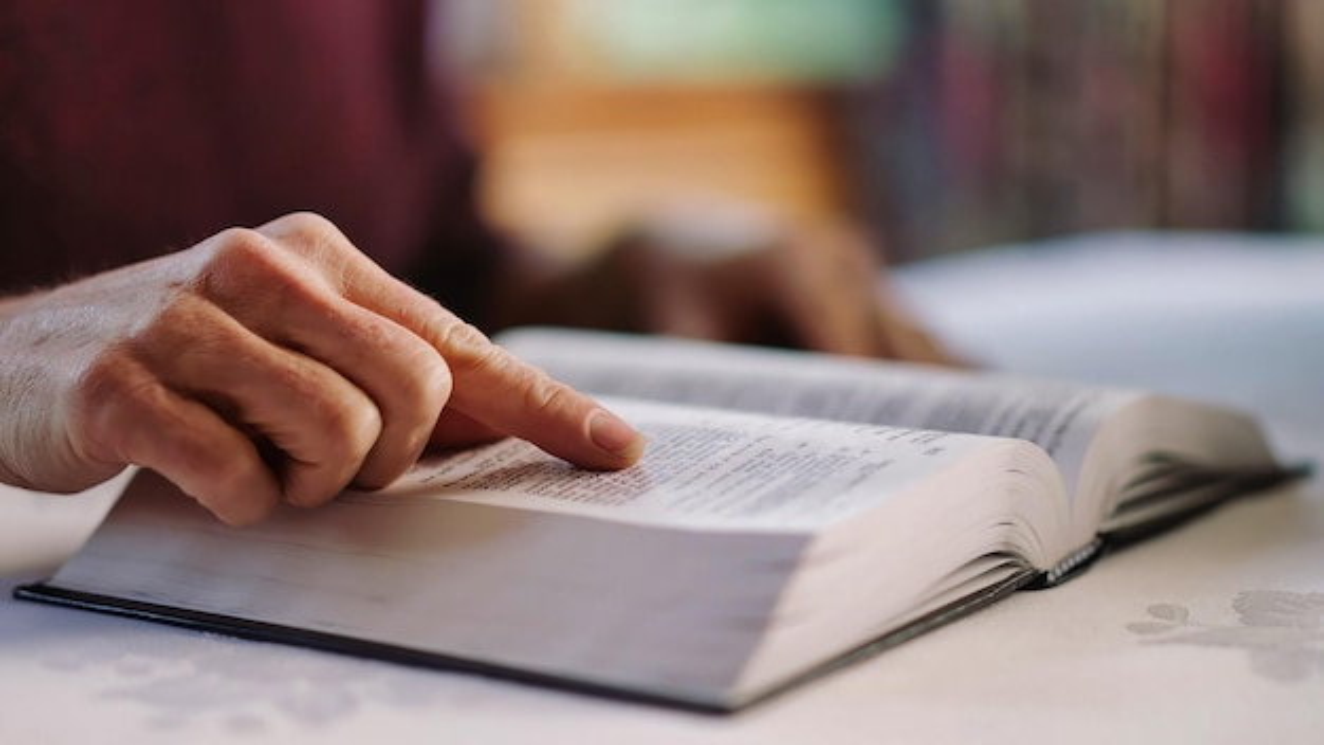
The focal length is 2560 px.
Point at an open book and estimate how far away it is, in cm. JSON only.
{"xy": [694, 521], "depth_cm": 52.6}
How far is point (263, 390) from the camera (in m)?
0.543
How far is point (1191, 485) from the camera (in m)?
0.663
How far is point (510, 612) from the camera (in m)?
0.529
